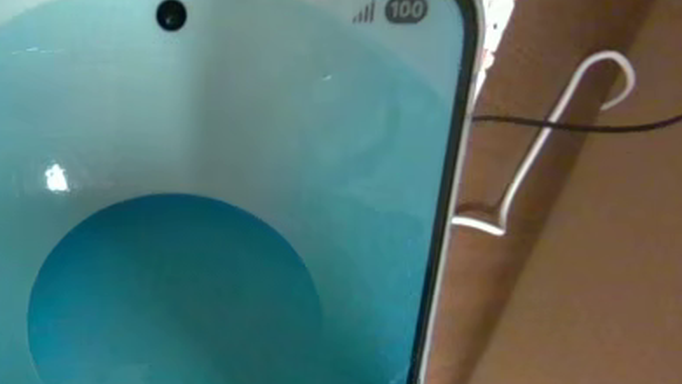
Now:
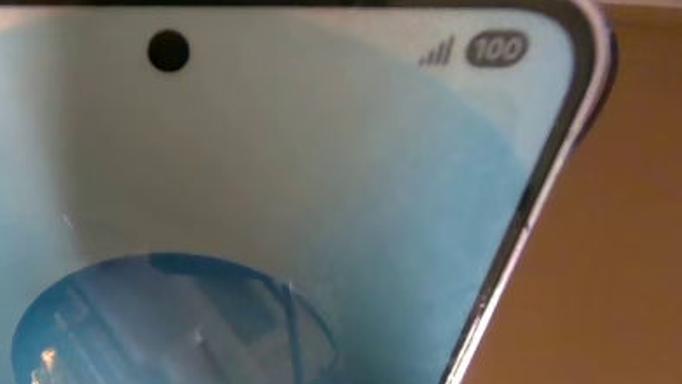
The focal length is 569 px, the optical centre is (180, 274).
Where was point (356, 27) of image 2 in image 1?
moved
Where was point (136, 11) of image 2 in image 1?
moved
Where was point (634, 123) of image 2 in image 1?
out of view
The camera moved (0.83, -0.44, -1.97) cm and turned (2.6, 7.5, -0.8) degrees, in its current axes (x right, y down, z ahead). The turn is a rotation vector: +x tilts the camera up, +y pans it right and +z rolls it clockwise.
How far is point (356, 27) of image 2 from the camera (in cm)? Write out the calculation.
Same point in image 1: it moved, so can't triangulate
Depth by eye ≈ 5.1 cm
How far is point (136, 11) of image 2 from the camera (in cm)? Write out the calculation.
Same point in image 1: it moved, so can't triangulate
Depth by eye ≈ 5.1 cm
